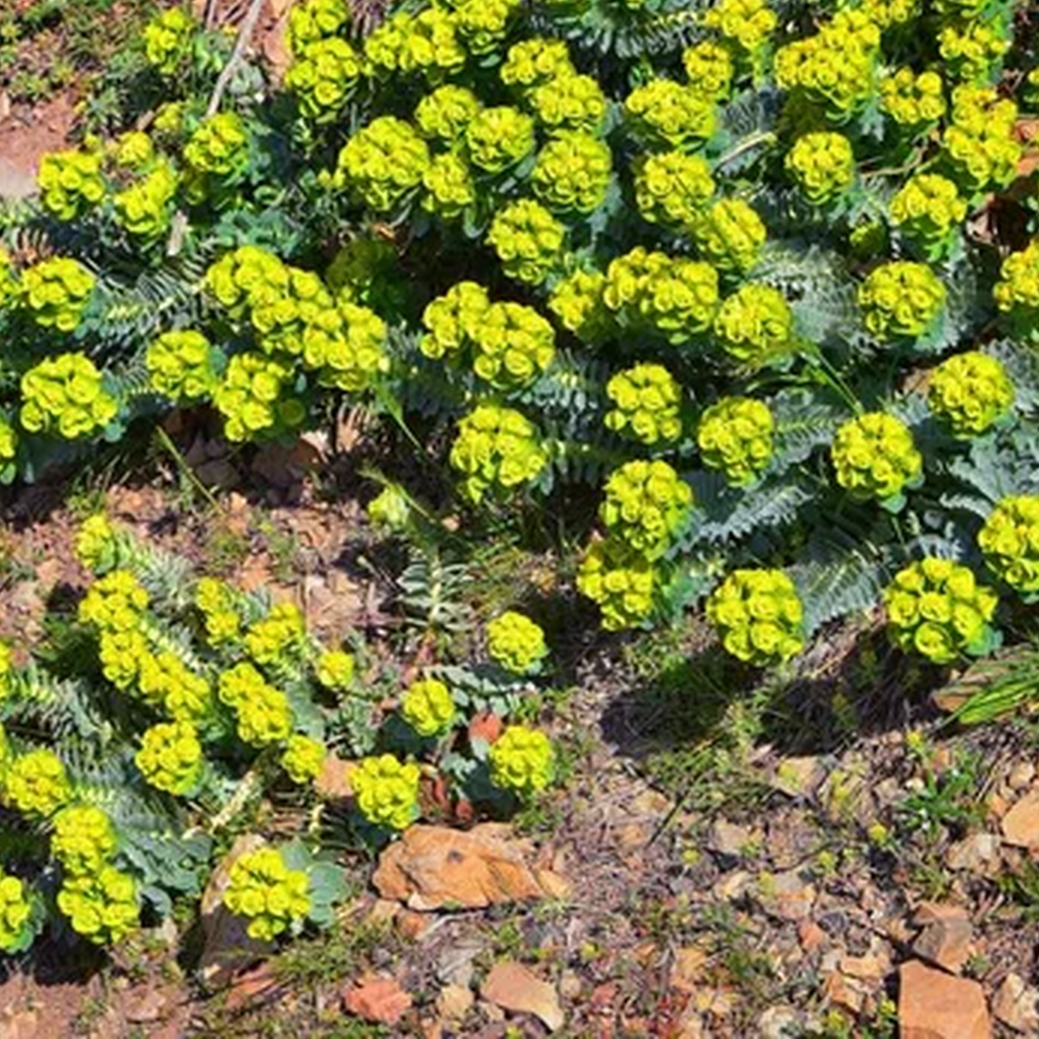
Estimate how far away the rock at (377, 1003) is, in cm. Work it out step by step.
Opposite edges: (342, 1000), (412, 1000)
True size ≈ 15.5 cm
Size in pixels = 412 - 342 = 70 px
Focal length ≈ 2000 px
Distance = focal length · true size / size in pixels = 2000 · 15.5 / 70 = 442.9 cm
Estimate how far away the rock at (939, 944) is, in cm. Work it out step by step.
Opposite edges: (949, 907), (949, 972)
True size ≈ 13.3 cm
Size in pixels = 972 - 907 = 65 px
Distance = focal length · true size / size in pixels = 2000 · 13.3 / 65 = 409.2 cm
